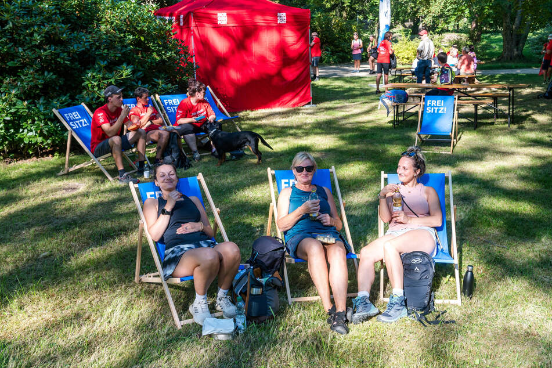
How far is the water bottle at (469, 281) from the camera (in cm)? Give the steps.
Edge pixels: (469, 265), (467, 297)
Actual size: about 23.7 cm
Apparent size = sqrt((469 - 467)^2 + (297 - 265)^2) = 32 px
Focal length: about 460 px
Distance from the camera = focal length * actual size / apparent size = 460 * 23.7 / 32 = 340.7 cm
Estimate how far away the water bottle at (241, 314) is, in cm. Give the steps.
Edge pixels: (239, 296), (241, 333)
Actual size: about 25.6 cm
Apparent size = sqrt((241 - 239)^2 + (333 - 296)^2) = 37 px
Distance from the camera = focal length * actual size / apparent size = 460 * 25.6 / 37 = 318.3 cm
